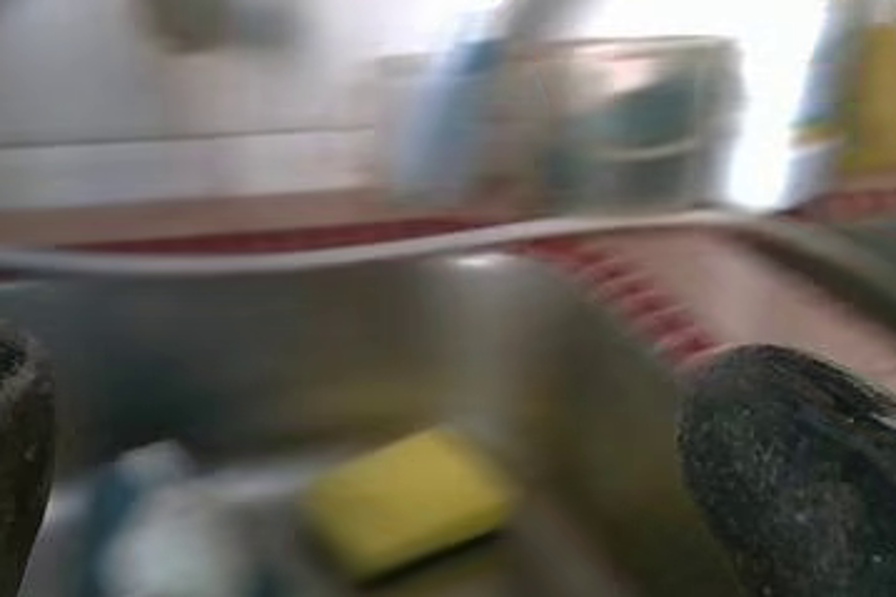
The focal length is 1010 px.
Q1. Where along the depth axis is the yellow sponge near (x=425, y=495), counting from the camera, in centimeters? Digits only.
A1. 54.4

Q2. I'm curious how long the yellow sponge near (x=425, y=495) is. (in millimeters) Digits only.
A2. 105

